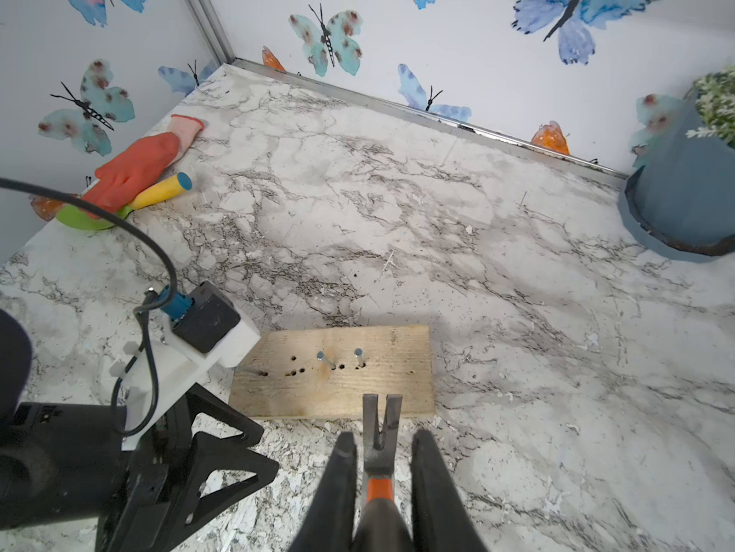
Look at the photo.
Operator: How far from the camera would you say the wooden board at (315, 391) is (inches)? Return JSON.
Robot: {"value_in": 11.8}
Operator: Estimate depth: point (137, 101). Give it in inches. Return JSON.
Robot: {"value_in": 23.1}
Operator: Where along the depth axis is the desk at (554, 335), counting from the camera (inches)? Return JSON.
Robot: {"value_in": 13.0}
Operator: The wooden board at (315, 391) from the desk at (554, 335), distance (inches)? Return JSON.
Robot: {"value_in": 10.2}
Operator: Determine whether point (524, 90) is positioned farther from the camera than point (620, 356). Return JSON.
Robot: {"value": true}
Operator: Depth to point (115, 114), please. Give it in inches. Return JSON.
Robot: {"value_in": 22.4}
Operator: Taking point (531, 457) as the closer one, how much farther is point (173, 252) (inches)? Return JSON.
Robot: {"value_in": 6.2}
